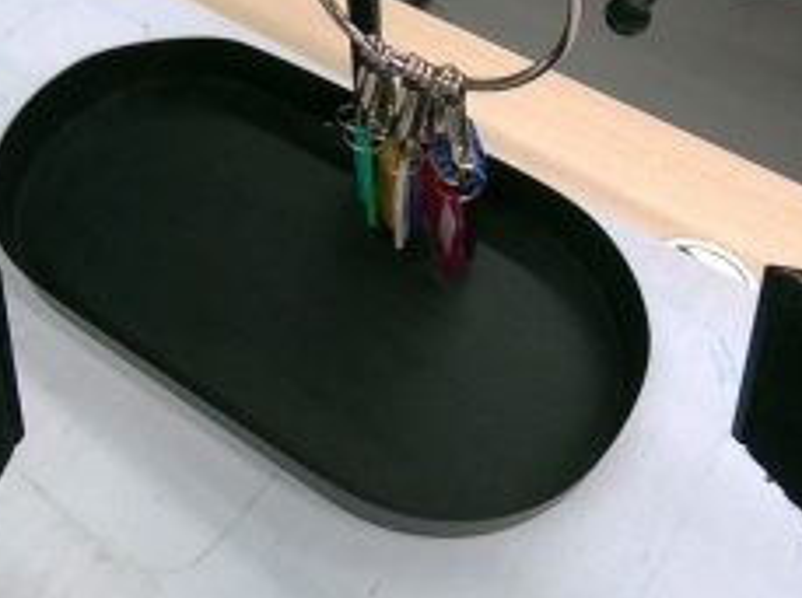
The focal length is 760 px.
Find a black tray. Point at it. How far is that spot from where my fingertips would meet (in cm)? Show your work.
Where the fingertips would meet: at (353, 309), depth ~ 11.2 cm
Black tray: at (436, 389), depth ~ 30.3 cm
Forward = object depth - fingertip depth = 30.3 - 11.2 = 19.1 cm
Right of the fingertips ~ 4.8 cm
Down from the fingertips ~ 4.3 cm
Distance = sqrt(forward**2 + right**2 + down**2) = sqrt(19.1**2 + 4.8**2 + 4.3**2) = 20.2 cm
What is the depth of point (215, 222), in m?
0.354
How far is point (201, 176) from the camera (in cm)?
36.9
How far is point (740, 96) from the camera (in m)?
1.178
